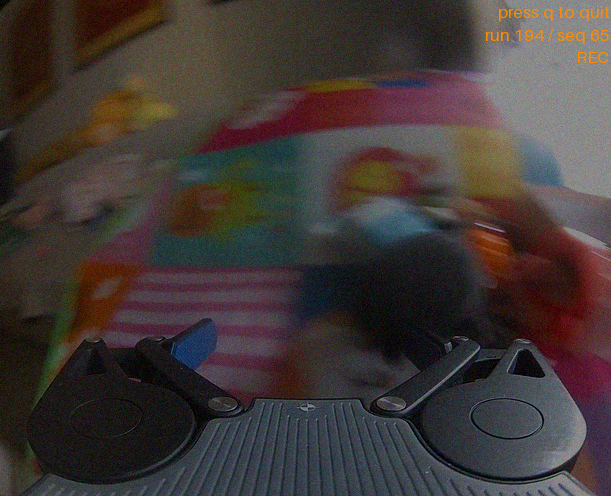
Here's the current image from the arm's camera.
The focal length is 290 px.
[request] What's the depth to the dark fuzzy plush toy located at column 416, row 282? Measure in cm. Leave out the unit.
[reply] 15.5
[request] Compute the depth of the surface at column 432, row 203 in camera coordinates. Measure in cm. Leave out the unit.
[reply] 32.2
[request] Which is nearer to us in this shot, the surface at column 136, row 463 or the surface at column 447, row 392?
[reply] surface at column 136, row 463
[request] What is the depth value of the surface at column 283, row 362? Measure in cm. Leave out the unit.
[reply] 18.8
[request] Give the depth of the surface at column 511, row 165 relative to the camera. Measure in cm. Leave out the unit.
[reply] 29.7
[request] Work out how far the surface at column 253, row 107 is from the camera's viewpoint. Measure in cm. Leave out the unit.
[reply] 41.7
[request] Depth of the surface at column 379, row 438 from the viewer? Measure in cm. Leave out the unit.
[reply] 4.9
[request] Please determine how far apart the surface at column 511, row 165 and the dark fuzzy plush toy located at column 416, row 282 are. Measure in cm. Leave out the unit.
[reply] 28.7
